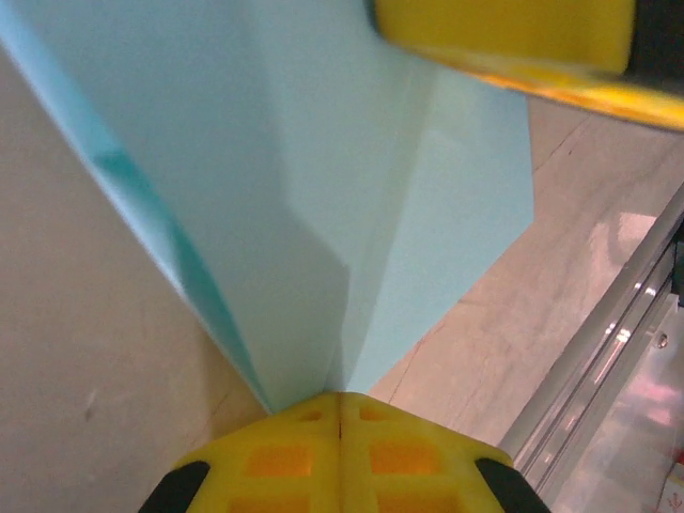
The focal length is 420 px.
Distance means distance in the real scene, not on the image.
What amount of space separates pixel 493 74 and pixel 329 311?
5.2cm

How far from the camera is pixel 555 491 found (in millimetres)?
219

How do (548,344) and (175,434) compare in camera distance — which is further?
(548,344)

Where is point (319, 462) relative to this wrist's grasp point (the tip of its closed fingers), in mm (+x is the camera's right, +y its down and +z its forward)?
(-3, -4, -29)

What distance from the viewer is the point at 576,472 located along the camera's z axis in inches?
9.35

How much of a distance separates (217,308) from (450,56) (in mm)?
54

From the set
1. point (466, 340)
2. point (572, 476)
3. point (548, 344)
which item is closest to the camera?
point (466, 340)

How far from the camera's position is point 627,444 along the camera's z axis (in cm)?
30.8

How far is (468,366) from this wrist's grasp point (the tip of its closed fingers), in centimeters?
5.3

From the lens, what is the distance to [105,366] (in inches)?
2.39

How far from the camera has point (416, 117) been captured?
86 millimetres

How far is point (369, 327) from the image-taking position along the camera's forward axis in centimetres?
9.5

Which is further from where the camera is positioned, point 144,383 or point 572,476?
point 572,476

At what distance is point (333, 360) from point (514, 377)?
0.093m

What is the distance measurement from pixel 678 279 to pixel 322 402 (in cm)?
29.2

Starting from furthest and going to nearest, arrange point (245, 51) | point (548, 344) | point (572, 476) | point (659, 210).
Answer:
point (572, 476) → point (659, 210) → point (548, 344) → point (245, 51)

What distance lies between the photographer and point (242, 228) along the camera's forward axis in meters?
0.069

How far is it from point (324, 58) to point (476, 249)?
0.067 m

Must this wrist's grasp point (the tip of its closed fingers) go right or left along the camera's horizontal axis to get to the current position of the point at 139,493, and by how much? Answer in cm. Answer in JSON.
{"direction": "left", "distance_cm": 3.4}

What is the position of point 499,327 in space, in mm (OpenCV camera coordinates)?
(53, 22, 135)

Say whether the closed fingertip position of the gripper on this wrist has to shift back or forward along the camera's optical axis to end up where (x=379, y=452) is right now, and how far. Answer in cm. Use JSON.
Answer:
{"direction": "back", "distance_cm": 2.3}

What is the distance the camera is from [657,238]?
8.80 inches

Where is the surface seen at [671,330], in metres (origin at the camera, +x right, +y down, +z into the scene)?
(0.240, 0.052, 0.297)

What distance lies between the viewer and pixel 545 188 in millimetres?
130

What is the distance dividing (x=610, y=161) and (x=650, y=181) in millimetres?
54

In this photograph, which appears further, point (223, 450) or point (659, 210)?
point (659, 210)

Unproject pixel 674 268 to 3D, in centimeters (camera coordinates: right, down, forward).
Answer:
(21.5, 0.7, 26.3)
